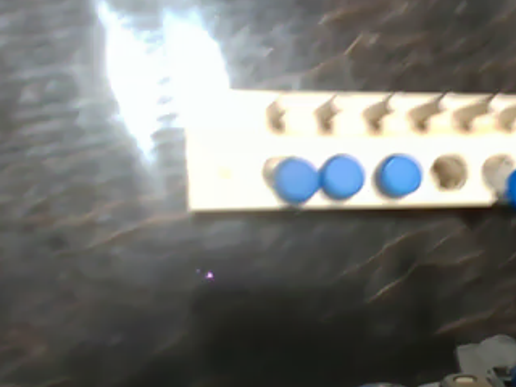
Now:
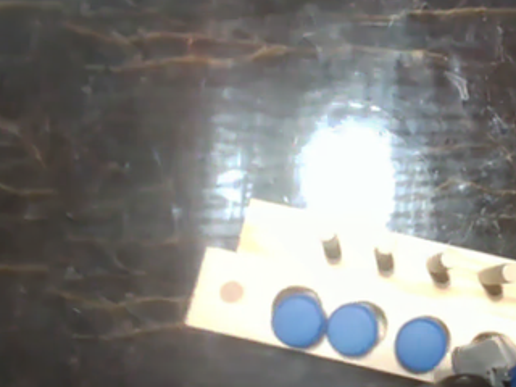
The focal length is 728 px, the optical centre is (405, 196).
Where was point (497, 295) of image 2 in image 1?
[425, 128]
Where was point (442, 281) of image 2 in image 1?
[377, 127]
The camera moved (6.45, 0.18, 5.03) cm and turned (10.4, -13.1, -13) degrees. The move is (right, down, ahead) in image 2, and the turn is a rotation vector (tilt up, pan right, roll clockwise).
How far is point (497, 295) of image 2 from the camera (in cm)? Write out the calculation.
In image 1: (425, 128)
Lens distortion: small
Corrected for the turn = (425, 128) rotated by (-10.4, 13.1, 13) degrees = (595, 286)
Parallax in x = 595 - 497 = 98 px
Pixels from centre = 595 - 405 = 190 px
Depth = (focal length * move right - pixels from centre * move ahead) / parallax = (728 * 6.45 - 190 * 5.03) / 98 = (4695.6 - 955.7) / 98 = 3739.9 / 98 = 38.2 cm
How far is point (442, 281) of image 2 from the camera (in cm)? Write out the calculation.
In image 1: (377, 127)
Lens distortion: small
Corrected for the turn = (377, 127) rotated by (-10.4, 13.1, 13) degrees = (546, 273)
Parallax in x = 546 - 442 = 104 px
Pixels from centre = 546 - 405 = 141 px
Depth = (focal length * move right - pixels from centre * move ahead) / parallax = (728 * 6.45 - 141 * 5.03) / 104 = (4695.6 - 709.23) / 104 = 3986.37 / 104 = 38.3 cm
